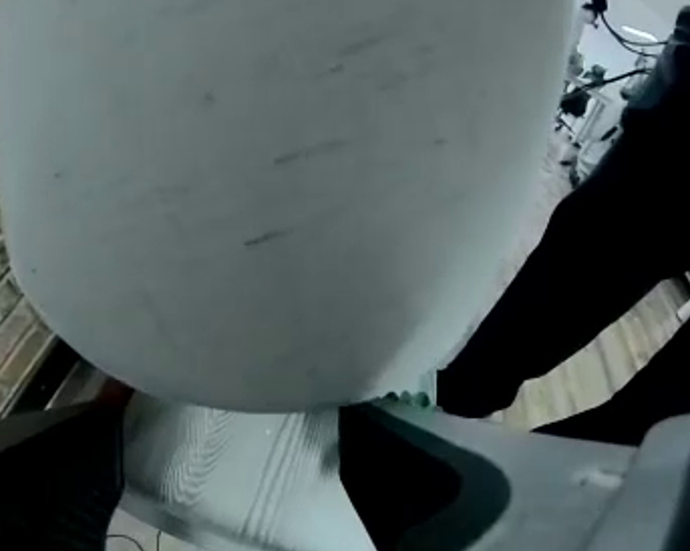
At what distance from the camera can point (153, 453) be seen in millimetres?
196

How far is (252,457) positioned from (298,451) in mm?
40

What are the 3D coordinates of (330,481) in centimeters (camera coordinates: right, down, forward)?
(-0.2, 17.5, 24.3)

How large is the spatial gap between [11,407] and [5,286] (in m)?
0.236

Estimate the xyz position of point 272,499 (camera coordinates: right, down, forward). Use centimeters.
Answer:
(-4.6, 18.2, 21.5)

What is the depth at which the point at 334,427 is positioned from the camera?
0.896ft

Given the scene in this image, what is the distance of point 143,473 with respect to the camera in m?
0.184

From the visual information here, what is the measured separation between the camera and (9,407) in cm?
28.6

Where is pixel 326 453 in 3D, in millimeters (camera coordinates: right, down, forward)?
(-8, 156, 256)

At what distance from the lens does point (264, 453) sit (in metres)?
0.235

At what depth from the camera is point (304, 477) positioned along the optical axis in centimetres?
23.6

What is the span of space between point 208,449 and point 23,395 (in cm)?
44.0

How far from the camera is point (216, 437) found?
226 millimetres

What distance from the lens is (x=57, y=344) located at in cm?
39.4

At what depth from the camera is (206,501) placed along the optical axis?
0.633 feet
